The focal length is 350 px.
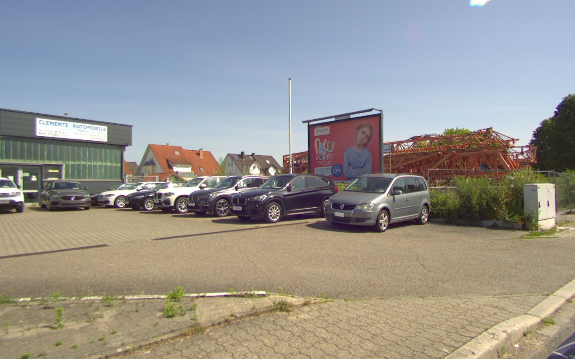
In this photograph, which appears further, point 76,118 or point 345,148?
point 76,118

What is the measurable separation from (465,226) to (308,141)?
26.0 feet

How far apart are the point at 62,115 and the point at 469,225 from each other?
2281 cm

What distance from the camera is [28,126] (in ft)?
66.0

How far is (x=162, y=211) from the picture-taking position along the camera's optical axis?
52.2ft

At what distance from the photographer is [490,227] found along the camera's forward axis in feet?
36.2

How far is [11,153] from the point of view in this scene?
19.7 meters

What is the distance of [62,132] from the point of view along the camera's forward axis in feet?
70.3

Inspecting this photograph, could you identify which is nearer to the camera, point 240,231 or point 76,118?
point 240,231

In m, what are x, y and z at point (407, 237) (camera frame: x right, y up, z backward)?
(3.02, -1.42, -8.88)

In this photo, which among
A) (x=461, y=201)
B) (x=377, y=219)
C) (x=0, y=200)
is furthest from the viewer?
(x=0, y=200)

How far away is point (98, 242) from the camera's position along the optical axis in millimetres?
7623

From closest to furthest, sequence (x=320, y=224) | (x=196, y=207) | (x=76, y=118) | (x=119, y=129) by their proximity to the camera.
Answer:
(x=320, y=224) → (x=196, y=207) → (x=76, y=118) → (x=119, y=129)

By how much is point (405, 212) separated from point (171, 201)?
9.63 metres

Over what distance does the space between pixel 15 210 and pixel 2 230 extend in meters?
8.28

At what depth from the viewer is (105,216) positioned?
1325 cm

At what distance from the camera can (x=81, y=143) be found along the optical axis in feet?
73.8

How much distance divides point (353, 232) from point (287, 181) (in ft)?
11.6

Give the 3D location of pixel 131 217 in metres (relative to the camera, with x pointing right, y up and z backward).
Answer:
(-5.76, -1.35, -12.82)

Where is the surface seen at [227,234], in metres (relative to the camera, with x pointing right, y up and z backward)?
(-1.46, -1.30, -8.54)

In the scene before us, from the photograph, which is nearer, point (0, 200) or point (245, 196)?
point (245, 196)

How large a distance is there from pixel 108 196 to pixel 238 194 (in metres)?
10.6

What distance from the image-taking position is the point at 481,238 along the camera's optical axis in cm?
891
